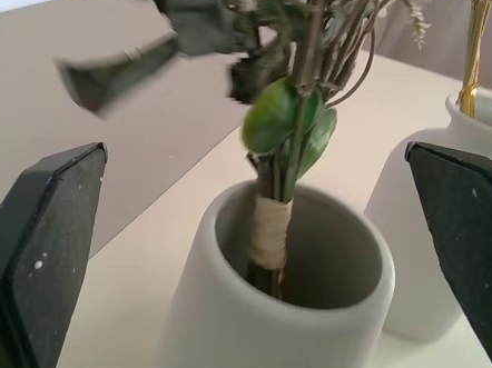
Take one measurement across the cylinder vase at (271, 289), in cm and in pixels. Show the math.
Physical size ≈ 6.1 cm
Edge pixels: (180, 280), (390, 302)
Apparent size = √((390 - 180)² + (302 - 280)²) = 211 px
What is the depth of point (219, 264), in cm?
12.0
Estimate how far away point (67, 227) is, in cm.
7.7
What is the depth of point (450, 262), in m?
0.087
